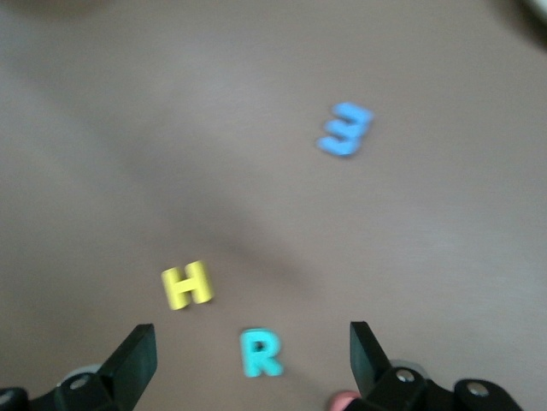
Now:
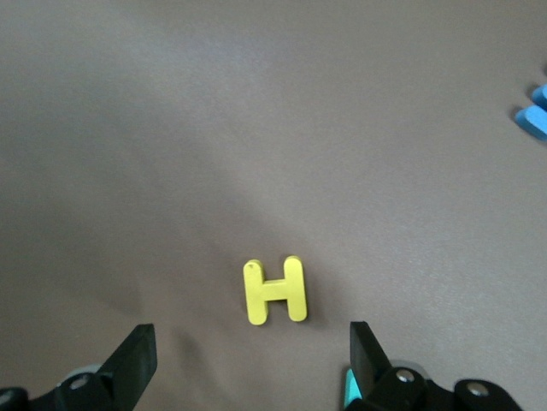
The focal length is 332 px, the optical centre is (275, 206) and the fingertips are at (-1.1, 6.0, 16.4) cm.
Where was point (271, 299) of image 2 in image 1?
[183, 291]
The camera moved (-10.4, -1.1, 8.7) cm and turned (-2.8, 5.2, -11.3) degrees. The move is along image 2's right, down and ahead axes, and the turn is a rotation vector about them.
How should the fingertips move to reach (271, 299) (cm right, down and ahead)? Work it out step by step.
Same point in image 1: (183, 291)
Lens distortion: small
With the camera's turn undone = (183, 291) rotated by (2.8, -5.2, 11.3) degrees = (137, 253)
Parallax in x = 137 - 271 = -134 px
Pixels from centre = 137 - 275 = -138 px
Depth = (focal length * move right - pixels from centre * move ahead) / parallax = (332 * (-10.4) - (-138) * 8.7) / (-134) = (-3452.8 - (-1200.6)) / (-134) = -2252.2 / (-134) = 16.8 cm
Right of the camera = (x - centre x) * depth / focal length = (271 - 275) * 16.8 / 332 = -0.2 cm
Down from the camera = (y - centre y) * depth / focal length = (299 - 206) * 16.8 / 332 = 4.7 cm
From the fingertips = (right, down, depth) - fingertips = (-0.2, 4.7, 16.8) - (-1.1, 6.0, 16.4) = (0.9, -1.3, 0.4) cm
If I closed now, would that point be between the fingertips? maybe
